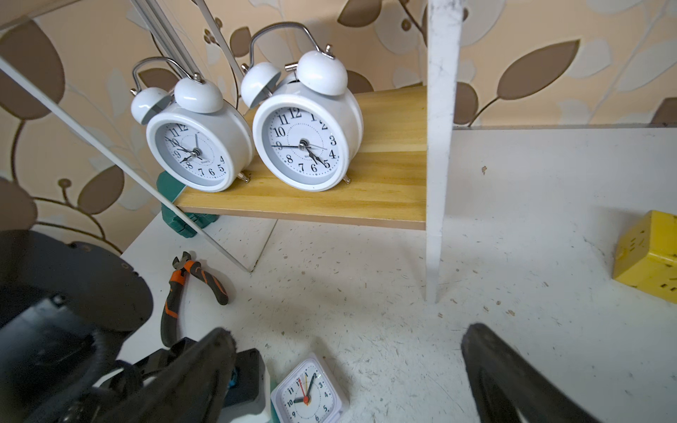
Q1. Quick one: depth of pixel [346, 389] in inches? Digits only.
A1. 10.4

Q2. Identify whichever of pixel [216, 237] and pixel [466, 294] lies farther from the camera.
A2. pixel [216, 237]

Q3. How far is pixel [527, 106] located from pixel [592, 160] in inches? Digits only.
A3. 5.4

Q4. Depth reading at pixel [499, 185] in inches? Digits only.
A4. 15.1

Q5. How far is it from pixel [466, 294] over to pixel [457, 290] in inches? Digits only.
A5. 0.4

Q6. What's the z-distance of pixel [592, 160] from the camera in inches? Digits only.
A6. 14.6

